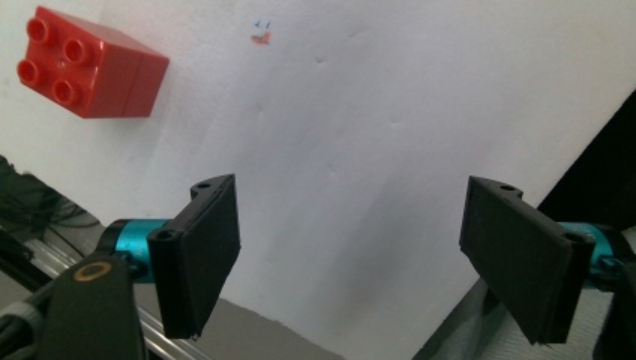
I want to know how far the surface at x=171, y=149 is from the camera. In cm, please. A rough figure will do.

16 cm.

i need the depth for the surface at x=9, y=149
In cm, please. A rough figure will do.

18 cm.

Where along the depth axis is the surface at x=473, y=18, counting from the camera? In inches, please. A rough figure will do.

5 in.

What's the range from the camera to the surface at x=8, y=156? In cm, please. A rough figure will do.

18 cm.

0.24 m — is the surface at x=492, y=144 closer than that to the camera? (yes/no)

Yes.

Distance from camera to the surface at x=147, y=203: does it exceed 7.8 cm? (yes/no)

Yes.

